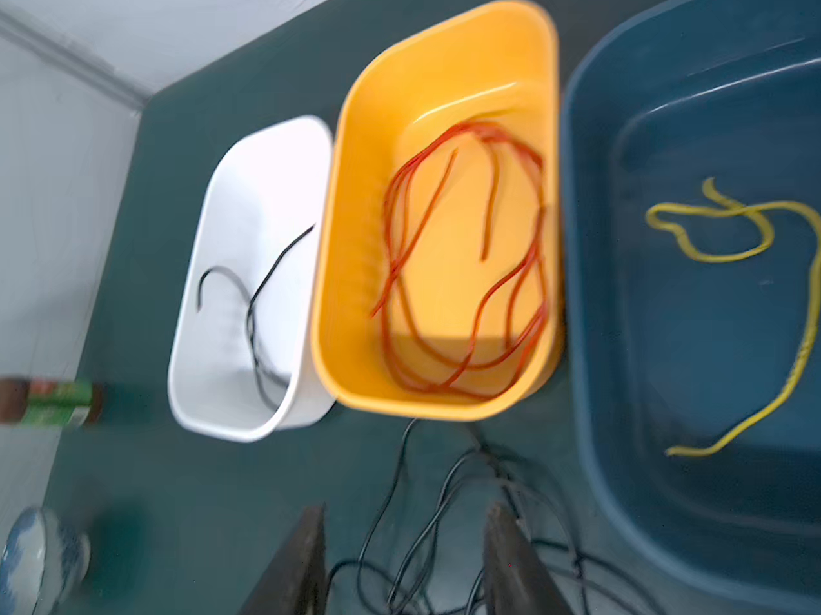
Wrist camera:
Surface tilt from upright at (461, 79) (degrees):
10
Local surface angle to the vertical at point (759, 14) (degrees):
9
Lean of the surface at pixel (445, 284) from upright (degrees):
88
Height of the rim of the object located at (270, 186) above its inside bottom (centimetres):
6.3
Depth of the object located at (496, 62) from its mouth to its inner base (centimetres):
6.3
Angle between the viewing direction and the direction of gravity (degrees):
35
